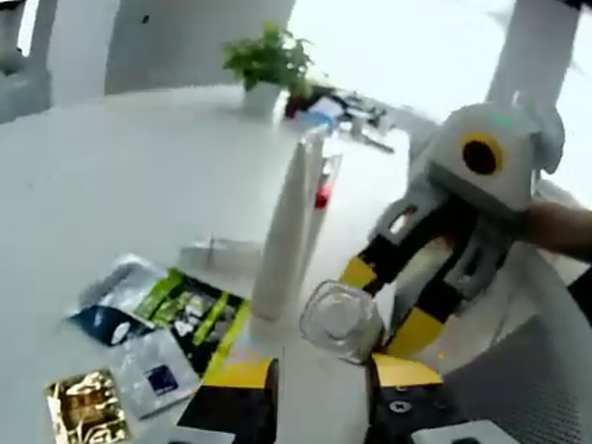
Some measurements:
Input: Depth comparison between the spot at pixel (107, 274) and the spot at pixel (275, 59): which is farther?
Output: the spot at pixel (275, 59)
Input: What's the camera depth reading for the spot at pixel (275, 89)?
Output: 39.3 inches
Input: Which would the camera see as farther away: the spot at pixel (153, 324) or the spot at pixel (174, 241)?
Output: the spot at pixel (174, 241)
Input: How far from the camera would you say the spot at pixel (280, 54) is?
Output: 37.3 inches
